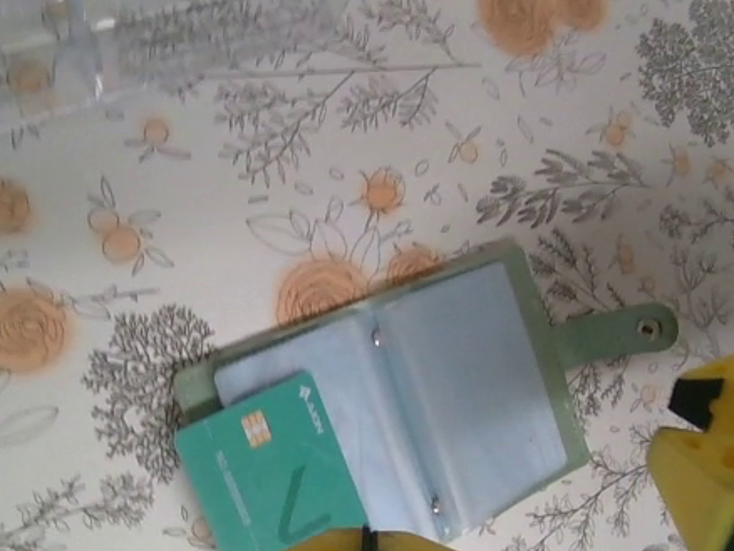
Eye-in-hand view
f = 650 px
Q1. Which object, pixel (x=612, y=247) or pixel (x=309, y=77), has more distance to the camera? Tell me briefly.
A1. Pixel (x=612, y=247) lies farther out.

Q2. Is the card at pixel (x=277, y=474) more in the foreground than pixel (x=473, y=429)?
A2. Yes.

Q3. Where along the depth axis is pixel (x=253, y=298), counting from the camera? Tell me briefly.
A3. Roughly 24.1 cm from the viewpoint.

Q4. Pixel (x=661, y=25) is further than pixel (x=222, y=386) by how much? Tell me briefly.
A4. Pixel (x=661, y=25) is farther by 13.5 cm.

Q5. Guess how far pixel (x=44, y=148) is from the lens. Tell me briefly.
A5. About 21.8 cm from the camera.

